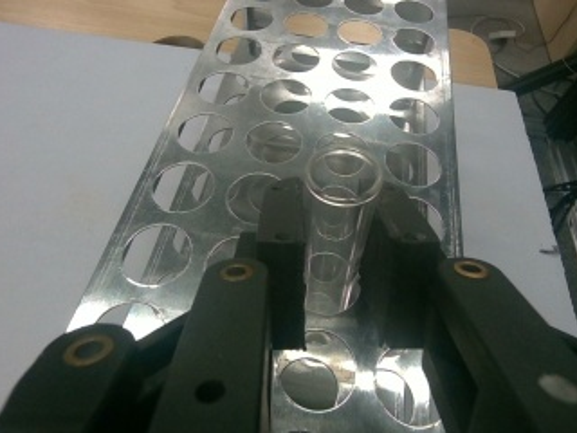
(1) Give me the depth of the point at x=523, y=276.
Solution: 7.7 inches
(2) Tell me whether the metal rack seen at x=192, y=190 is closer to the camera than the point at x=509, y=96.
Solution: yep
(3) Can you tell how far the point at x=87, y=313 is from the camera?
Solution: 3.5 inches
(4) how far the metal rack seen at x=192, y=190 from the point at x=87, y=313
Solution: 1.9 inches
